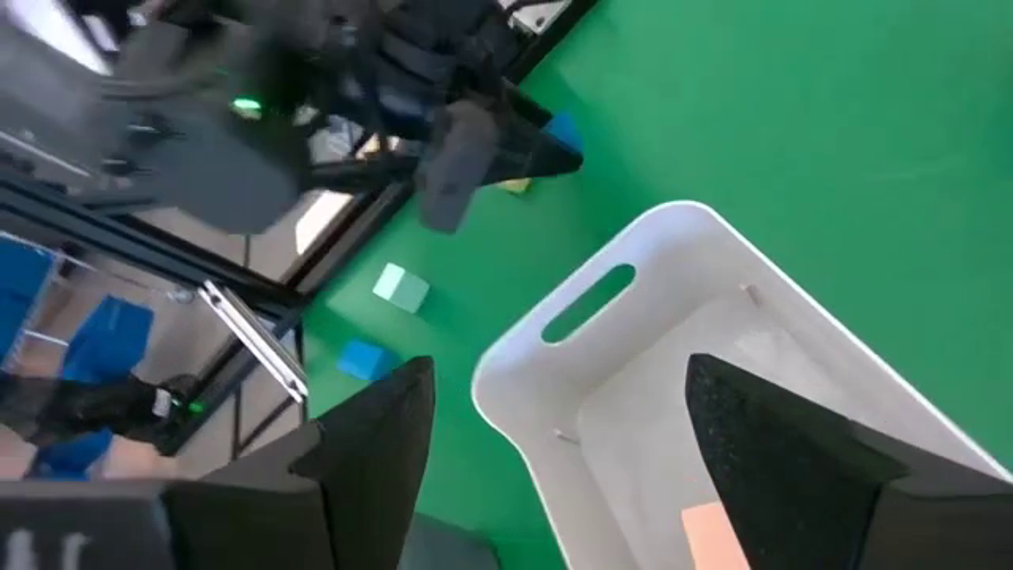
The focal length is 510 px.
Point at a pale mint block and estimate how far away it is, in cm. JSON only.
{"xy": [399, 287], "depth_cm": 41.7}
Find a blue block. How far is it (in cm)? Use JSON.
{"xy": [368, 361], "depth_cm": 42.1}
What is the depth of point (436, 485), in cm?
34.0
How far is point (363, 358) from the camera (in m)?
0.428
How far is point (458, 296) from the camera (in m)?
0.405
